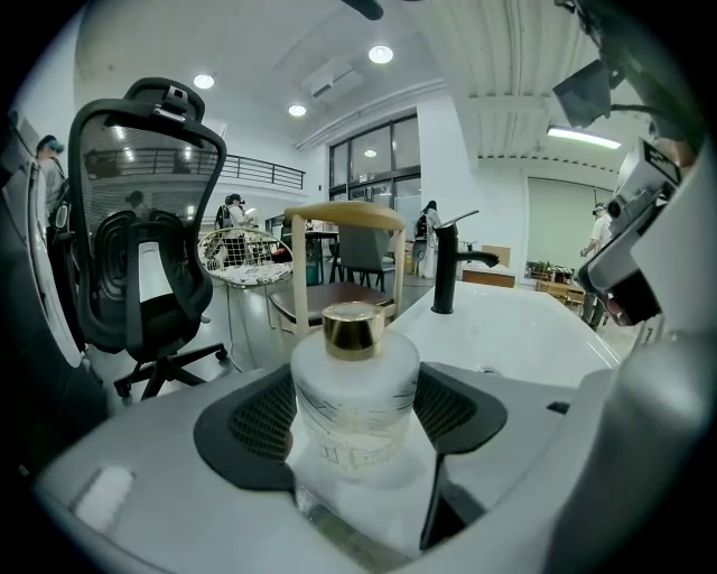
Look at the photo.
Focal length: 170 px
[request] Looking at this photo, what's the depth of point 376,194?
[reply] I'd say 14.6 feet.
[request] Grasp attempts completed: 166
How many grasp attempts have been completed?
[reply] 166 grasp attempts.
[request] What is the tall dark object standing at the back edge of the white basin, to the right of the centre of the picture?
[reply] It is a black faucet.
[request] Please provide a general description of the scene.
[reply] The photo shows a bright indoor space with white walls, ceiling lights and a large window, seen through a wide-angle lens. A container with a shiny cap is positioned between the gripper's dark jaws, with assorted chairs and a white basin beyond it. Several people are standing in the background.
[request] depth of point 449,160 relative to the frosted bottle at pixel 353,409, how much more
[reply] Just about 9.5 feet.
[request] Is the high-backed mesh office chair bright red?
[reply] No, it is black.
[request] Length of the straight line joining the frosted bottle at pixel 353,409 and point 481,225?
[reply] About 13.3 feet, straight-line.
[request] Distance of point 309,218 from the lens?
[reply] 1.1 feet.
